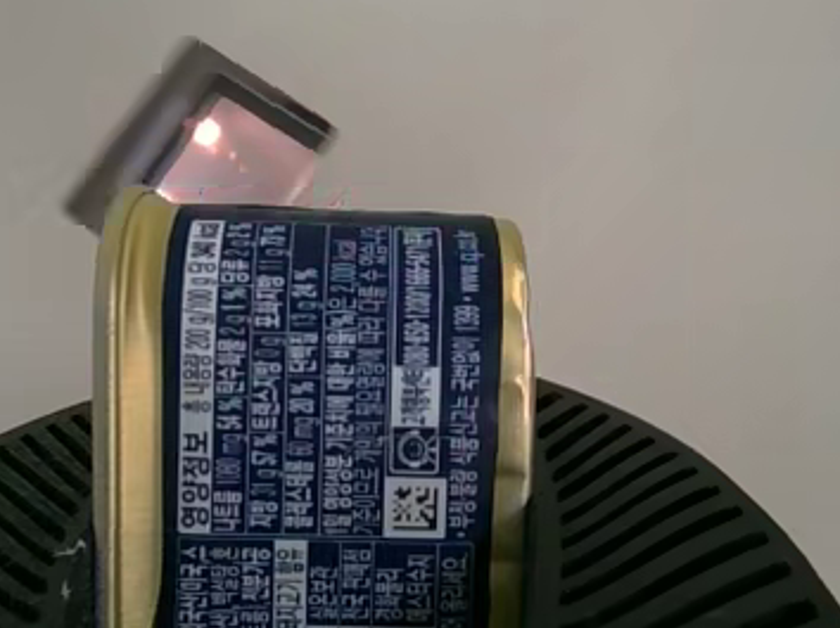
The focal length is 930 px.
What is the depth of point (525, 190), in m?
0.27
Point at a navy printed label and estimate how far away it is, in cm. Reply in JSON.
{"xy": [328, 337], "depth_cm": 10.0}
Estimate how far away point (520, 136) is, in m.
0.27
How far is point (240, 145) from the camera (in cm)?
27.4
